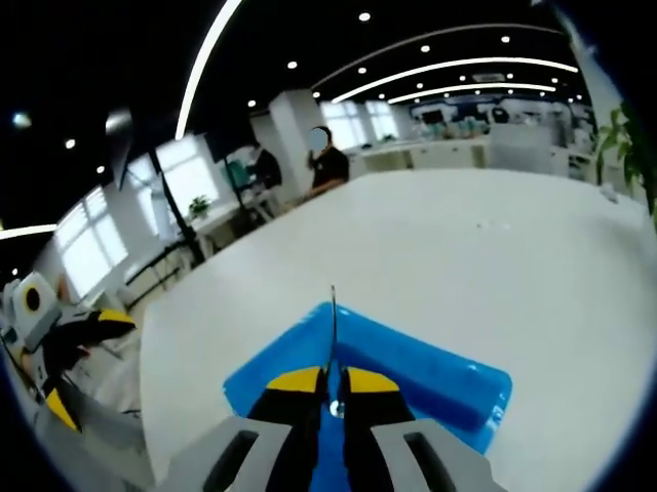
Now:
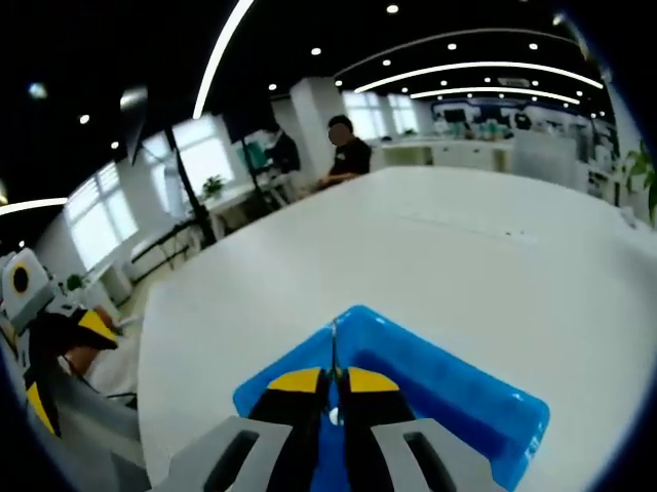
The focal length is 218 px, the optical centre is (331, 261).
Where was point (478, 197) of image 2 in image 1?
[453, 194]
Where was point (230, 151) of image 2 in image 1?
[213, 169]
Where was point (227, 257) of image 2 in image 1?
[216, 273]
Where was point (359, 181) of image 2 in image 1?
[341, 190]
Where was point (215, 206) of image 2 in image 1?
[202, 226]
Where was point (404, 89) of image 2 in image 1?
[382, 95]
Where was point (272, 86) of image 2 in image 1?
[251, 103]
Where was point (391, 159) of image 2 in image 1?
[371, 166]
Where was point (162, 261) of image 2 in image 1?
[155, 284]
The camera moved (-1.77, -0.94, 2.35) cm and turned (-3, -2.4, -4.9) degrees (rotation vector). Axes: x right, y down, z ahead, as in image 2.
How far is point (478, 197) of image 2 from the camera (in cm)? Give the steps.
In image 1: (453, 194)
Lens distortion: too large to triangulate
Depth by eye ~ 44.3 cm
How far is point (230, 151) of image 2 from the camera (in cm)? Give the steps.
In image 1: (213, 169)
Lens distortion: too large to triangulate
Depth by eye ~ 316.9 cm
